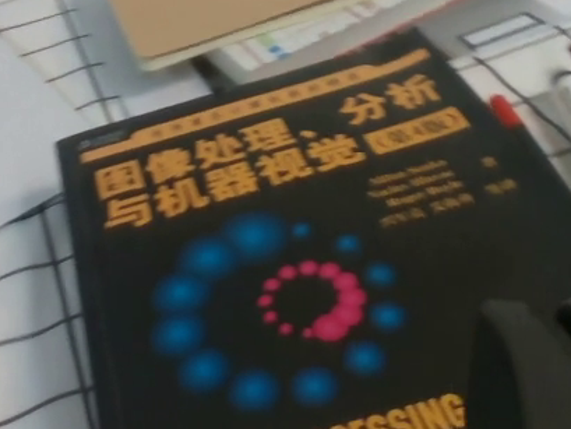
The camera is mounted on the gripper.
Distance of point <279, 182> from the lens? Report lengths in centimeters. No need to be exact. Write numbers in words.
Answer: Thirty-five centimetres.
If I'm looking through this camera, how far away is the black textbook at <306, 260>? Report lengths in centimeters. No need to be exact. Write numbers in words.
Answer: Thirty-one centimetres.
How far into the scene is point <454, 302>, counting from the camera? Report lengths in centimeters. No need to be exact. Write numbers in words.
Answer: Twenty-nine centimetres.
